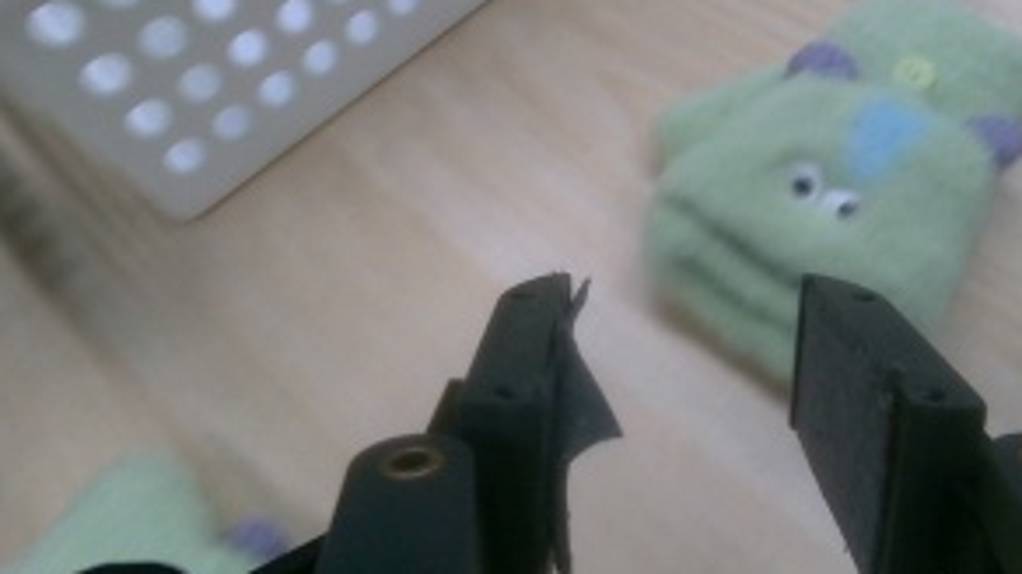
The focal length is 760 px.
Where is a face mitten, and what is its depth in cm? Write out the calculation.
Position in the image: (845, 180)
Opposite edges: (678, 105), (975, 245)
Span in the image = sqrt((975 - 678)^2 + (245 - 105)^2) = 328 px
Actual span: about 8.2 cm
Distance = focal length * actual span / span in the image = 760 * 8.2 / 328 = 19.0 cm
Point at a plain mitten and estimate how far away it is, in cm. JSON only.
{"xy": [120, 540], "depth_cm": 15.9}
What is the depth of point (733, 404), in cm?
17.7
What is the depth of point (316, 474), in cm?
18.0
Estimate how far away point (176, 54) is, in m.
0.18
